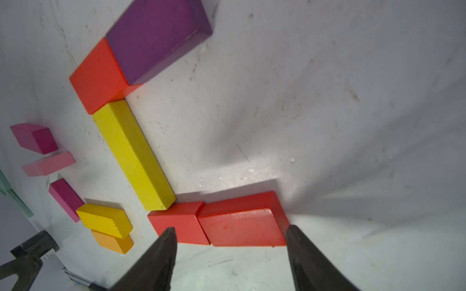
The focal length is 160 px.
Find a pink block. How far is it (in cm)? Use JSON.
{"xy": [47, 164], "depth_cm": 18.4}
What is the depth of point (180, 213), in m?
0.132
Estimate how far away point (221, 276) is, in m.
0.168
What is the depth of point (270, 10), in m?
0.073
